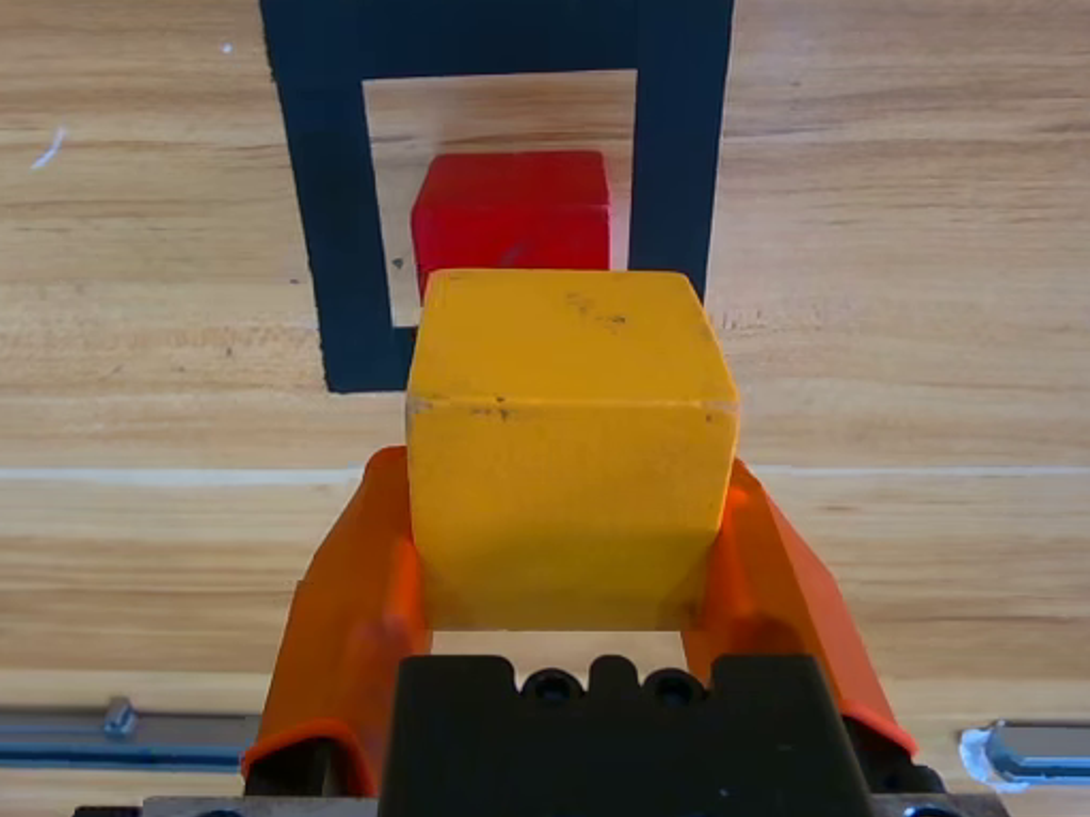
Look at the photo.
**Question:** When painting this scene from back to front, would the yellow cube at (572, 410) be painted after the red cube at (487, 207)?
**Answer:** Yes

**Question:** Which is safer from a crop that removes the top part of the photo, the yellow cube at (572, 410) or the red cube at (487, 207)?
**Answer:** The yellow cube

